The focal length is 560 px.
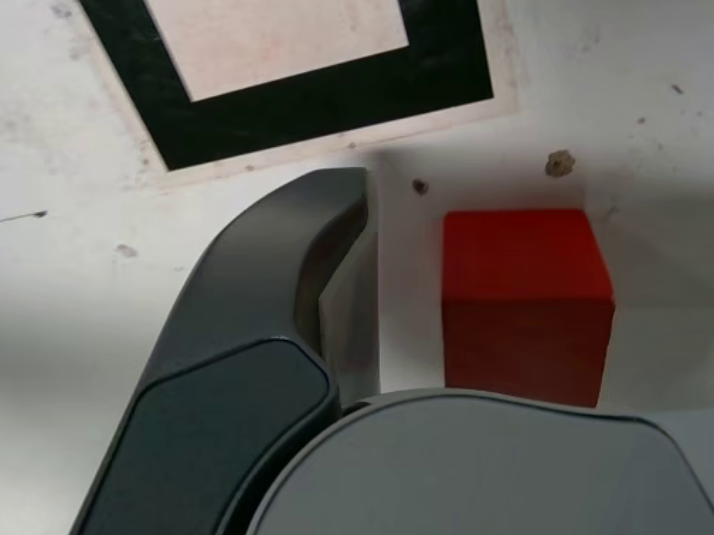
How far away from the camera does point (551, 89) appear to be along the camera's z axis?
0.447 ft

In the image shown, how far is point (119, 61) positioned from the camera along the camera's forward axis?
5.77 inches

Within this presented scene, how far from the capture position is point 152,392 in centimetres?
7.2

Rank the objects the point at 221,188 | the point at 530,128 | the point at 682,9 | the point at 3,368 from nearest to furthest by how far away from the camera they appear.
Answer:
the point at 682,9, the point at 530,128, the point at 221,188, the point at 3,368

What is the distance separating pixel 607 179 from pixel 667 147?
0.054 ft

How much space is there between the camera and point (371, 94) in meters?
0.143

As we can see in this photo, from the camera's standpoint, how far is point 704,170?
0.144 metres

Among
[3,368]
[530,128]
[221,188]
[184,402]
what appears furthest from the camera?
[3,368]

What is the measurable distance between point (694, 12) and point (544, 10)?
0.033m

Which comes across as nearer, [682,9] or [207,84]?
[682,9]

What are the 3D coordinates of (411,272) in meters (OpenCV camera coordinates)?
(0.018, 0.001, 0.179)

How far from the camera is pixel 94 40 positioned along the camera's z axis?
14.4cm

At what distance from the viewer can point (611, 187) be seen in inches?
5.94

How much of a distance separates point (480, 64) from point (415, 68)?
16 millimetres

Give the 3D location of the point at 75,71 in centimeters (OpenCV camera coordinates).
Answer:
(-7.8, -5.4, 15.0)

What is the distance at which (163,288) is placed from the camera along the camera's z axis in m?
0.197

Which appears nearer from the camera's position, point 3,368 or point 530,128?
point 530,128

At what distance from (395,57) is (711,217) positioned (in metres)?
0.098

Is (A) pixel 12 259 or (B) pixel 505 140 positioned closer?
(B) pixel 505 140

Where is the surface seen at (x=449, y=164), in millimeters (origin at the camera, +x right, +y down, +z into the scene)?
(26, -29, 153)

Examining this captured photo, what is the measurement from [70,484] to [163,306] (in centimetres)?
15.6

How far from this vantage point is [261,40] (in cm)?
13.8

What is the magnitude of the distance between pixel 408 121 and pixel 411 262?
0.048 metres
